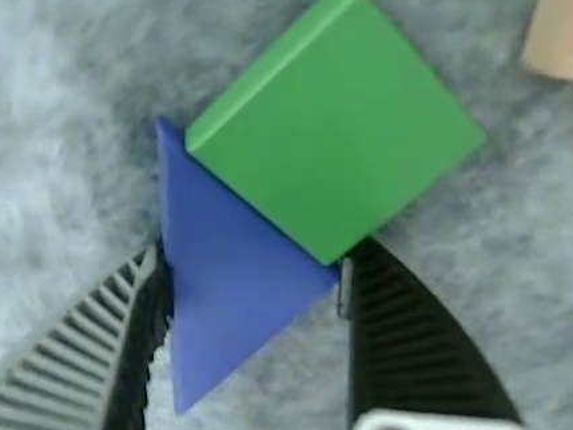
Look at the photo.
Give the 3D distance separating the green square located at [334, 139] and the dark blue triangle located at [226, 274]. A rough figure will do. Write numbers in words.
Three centimetres

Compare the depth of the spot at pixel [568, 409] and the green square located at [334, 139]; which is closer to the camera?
The green square located at [334, 139]

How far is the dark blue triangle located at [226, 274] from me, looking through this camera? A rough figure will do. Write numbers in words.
Eleven centimetres

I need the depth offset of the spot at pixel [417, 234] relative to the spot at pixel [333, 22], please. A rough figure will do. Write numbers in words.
Three centimetres

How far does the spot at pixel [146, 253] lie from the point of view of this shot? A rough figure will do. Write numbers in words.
Eleven centimetres

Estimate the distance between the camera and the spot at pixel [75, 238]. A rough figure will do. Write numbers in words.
Eleven centimetres

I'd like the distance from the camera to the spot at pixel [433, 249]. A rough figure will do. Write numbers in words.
Twelve centimetres

